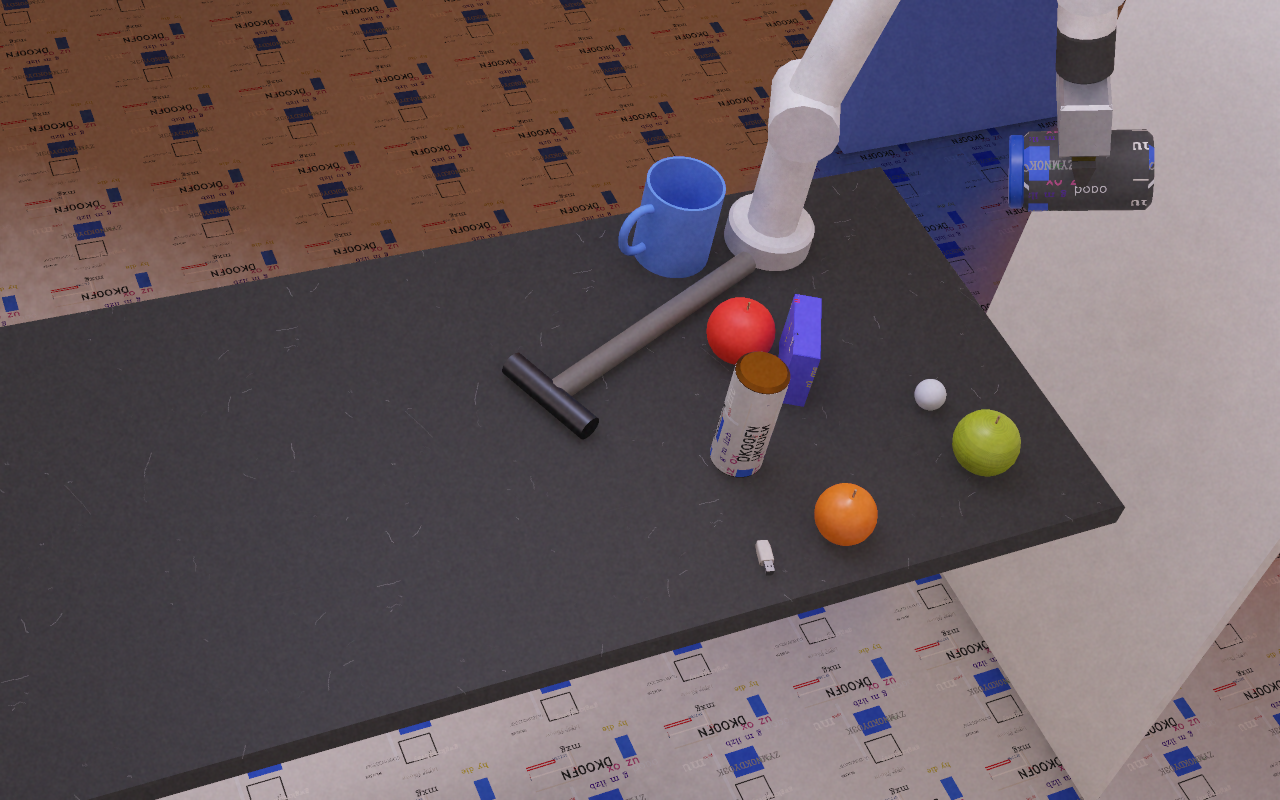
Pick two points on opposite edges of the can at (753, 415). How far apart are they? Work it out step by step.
True size: about 5.2 cm
Opposite edges: (723, 405), (775, 423)
Size in pixels = sqrt((775 - 723)^2 + (423 - 405)^2) = 55 px
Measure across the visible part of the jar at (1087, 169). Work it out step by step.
True size: about 14.3 cm
Opposite edges: (1009, 169), (1153, 169)
Size in pixels = 1153 - 1009 = 144 px
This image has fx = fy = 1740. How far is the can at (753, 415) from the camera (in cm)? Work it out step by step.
Depth = focal length * true size / size in pixels = 1740 * 5.2 / 55 = 164.5 cm
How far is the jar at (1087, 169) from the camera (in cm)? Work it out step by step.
Depth = focal length * true size / size in pixels = 1740 * 14.3 / 144 = 172.8 cm
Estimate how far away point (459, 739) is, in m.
2.364
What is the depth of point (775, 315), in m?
1.873
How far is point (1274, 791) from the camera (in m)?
2.522
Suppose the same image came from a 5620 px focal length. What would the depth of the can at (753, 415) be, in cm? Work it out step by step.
Depth = focal length * true size / size in pixels = 5620 * 5.2 / 55 = 531.3 cm
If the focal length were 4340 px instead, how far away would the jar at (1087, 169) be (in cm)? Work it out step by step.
Depth = focal length * true size / size in pixels = 4340 * 14.3 / 144 = 431.0 cm
